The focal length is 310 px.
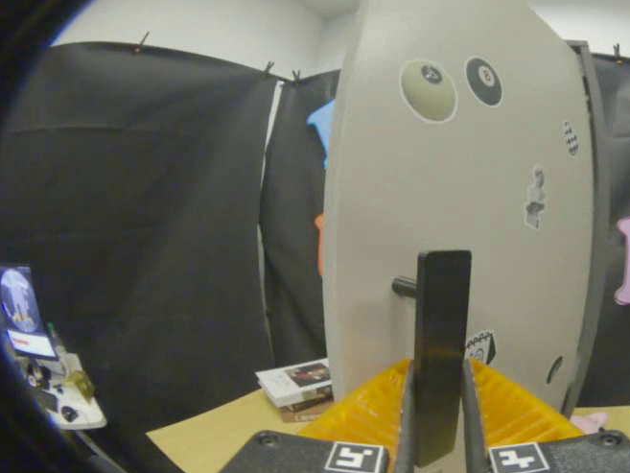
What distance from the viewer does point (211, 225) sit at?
117.7 cm

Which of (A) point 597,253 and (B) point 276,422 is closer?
(A) point 597,253

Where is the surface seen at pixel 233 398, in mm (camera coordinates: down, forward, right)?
(749, 1156, -420)

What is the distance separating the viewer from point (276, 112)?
4.415 feet

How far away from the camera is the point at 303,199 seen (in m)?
1.228

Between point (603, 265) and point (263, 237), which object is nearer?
point (603, 265)

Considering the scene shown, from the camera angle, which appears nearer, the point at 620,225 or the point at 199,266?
the point at 620,225

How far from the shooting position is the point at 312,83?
1.275 metres

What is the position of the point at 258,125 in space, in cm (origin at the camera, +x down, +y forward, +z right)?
(-53.2, 127.9, -28.0)

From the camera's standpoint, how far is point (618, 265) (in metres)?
0.593

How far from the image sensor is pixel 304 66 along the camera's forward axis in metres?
1.870

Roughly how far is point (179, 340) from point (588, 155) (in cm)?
132.1

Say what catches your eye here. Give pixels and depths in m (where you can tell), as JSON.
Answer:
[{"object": "upright black bar handle", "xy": [441, 342]}, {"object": "light tan wooden tabletop", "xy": [219, 442], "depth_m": 0.654}]

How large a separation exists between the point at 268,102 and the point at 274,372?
121.0cm

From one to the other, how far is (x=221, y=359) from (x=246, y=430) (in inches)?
18.33

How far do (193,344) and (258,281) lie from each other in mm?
408

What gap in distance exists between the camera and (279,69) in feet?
4.334

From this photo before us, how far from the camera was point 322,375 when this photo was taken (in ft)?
2.884
